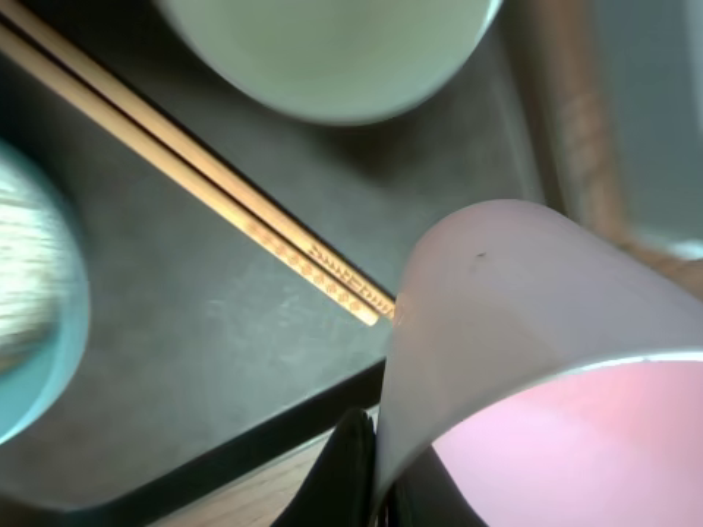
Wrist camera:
The chopsticks at pixel (217, 198) or the pink cup at pixel (561, 322): which one is nearer the camera? -> the pink cup
Camera distance of the spot at pixel (151, 37), in inches? -> 6.4 inches
From where the camera sits, does the spot at pixel (283, 117) lie nearer than the pale green cup at pixel (339, 53)? Return a boolean. -> false
If I'm looking through this camera, how far away is the spot at pixel (81, 442), in inches? -> 8.2 inches
Depth of the spot at pixel (473, 366) from the viewer, in inches? -> 2.5 inches
